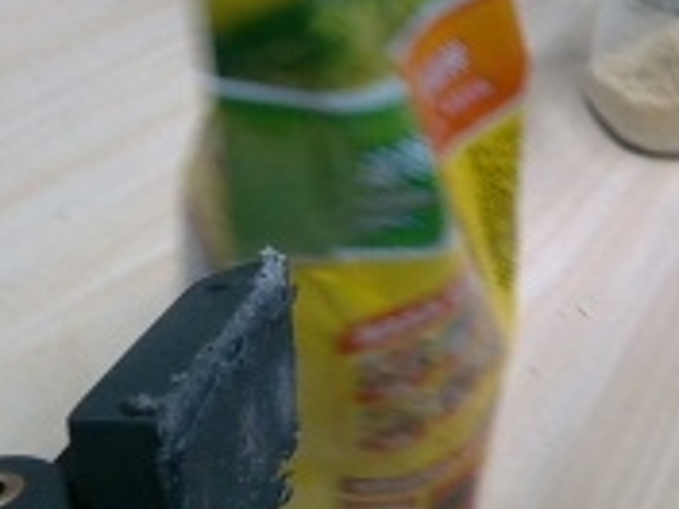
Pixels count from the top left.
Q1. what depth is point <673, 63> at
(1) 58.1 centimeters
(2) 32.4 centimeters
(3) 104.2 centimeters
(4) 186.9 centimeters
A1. (2)

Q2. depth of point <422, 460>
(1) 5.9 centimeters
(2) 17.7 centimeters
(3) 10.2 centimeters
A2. (2)

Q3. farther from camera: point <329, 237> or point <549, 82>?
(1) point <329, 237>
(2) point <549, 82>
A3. (2)

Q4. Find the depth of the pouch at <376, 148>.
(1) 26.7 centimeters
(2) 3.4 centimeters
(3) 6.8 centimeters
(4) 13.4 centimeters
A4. (4)

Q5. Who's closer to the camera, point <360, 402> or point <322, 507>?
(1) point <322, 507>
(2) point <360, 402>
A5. (2)

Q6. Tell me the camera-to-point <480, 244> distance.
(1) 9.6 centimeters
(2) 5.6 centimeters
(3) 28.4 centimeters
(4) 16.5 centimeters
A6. (4)

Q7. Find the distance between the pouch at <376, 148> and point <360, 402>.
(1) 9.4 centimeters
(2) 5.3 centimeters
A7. (2)

